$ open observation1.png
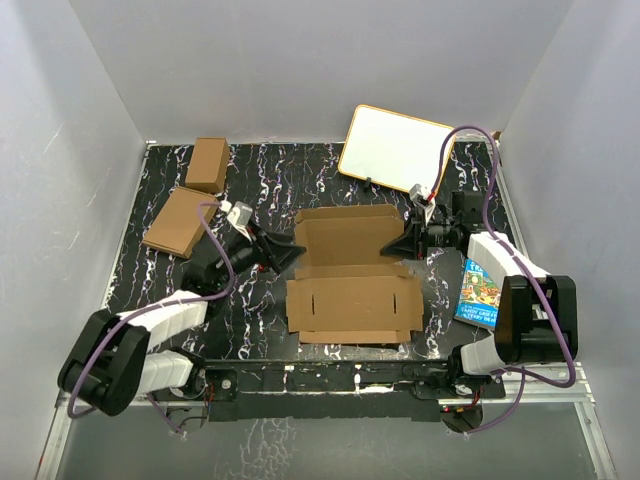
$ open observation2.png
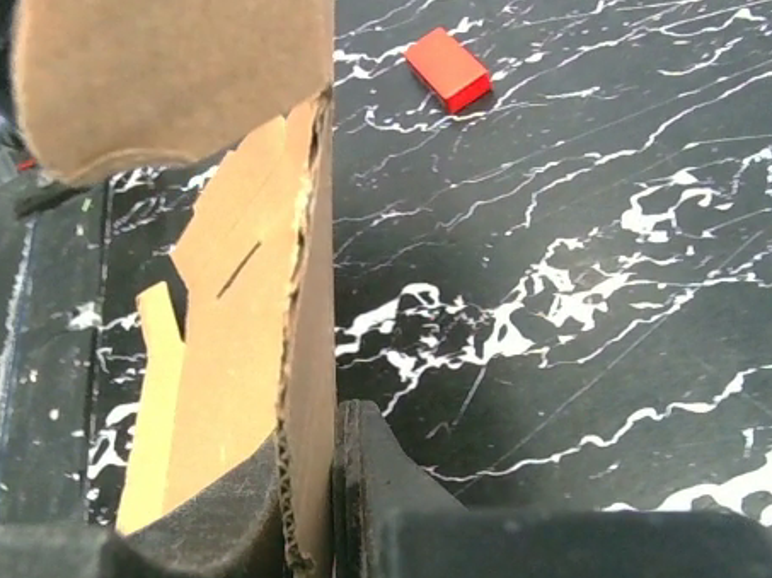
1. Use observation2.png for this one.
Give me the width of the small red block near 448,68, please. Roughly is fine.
approx. 0.03 m
